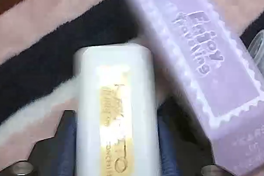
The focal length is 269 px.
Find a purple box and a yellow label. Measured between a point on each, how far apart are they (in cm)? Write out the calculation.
Purple box: at (205, 69), depth ≈ 10.6 cm
Yellow label: at (115, 129), depth ≈ 10.5 cm
Difference across the image ≈ 4.4 cm
Depth difference = 10.6 - 10.5 = 0.1 cm
Distance = √(difference across the image² + depth difference²) = √(4.4² + 0.1²) = 4.4 cm
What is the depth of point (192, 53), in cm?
11.1
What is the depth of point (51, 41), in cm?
14.7
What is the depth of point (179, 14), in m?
0.122
